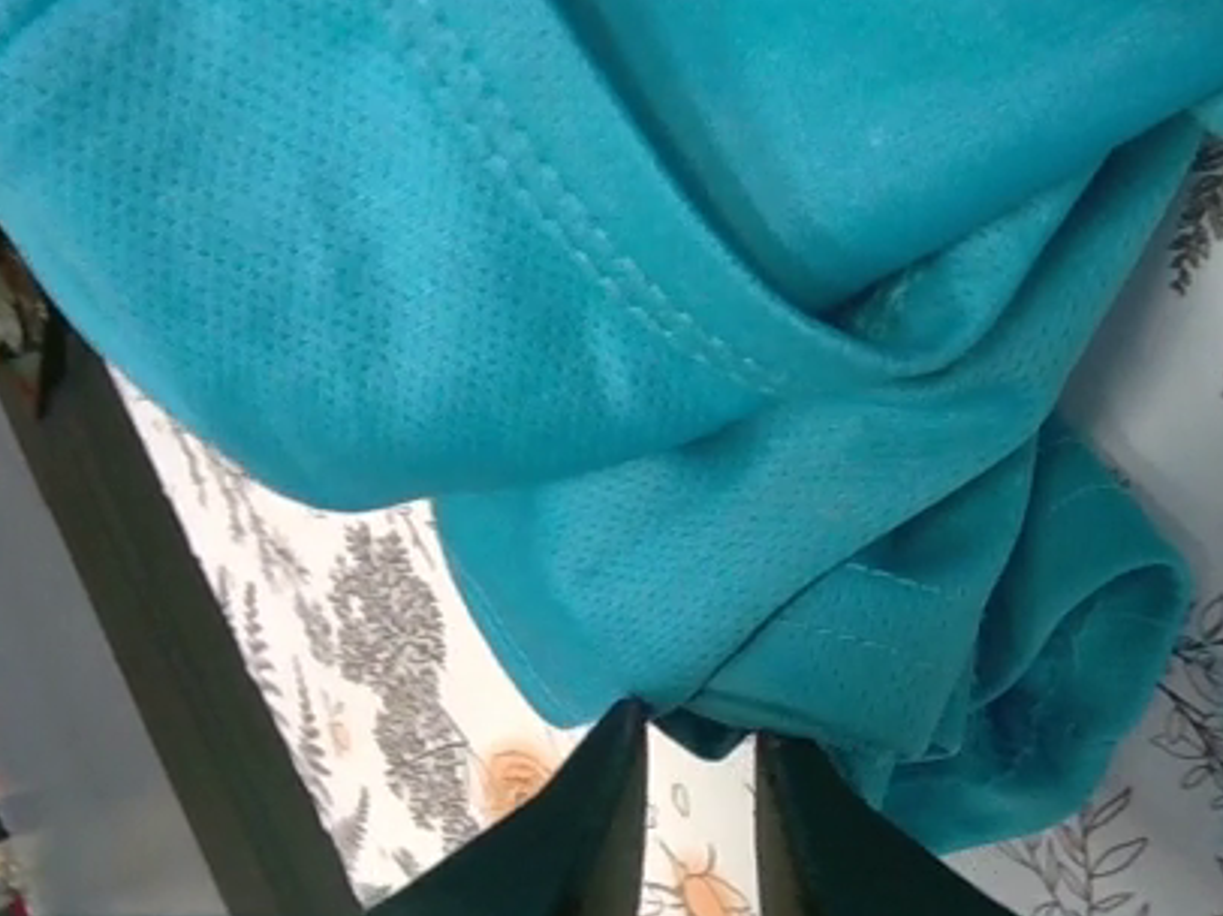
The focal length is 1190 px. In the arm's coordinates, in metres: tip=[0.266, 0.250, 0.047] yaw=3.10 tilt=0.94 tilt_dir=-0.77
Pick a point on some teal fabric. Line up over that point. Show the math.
Teal fabric: at (670, 209)
Where the gripper would land: (698, 722)
Error right in the picture ≈ 0.022 m (as if seen from straight overhead; perspective puts the point's pixel left of the landing spot)
Error up in the picture ≈ 0.062 m
Picture right, in the arm's axes = (cos(yaw), sin(yaw)) = (cos(3.10), sin(3.10)) = (-0.999, 0.042)
Picture up, in the arm's axes = (-sin(yaw), cos(yaw)) = (-0.042, -0.999)
Move = error right × picture right + error up × picture up = 0.022 × (-0.999, 0.042) + 0.062 × (-0.042, -0.999) = (-0.025, -0.061) m
New position = tip + move = (0.266, 0.250) + (-0.025, -0.061) = (0.241, 0.189) m
Distance to move = √((-0.025)² + (-0.061)²) = 0.066 m
Lined up already (within 0.02 m)? 0.066 ≥ 0.02, so no
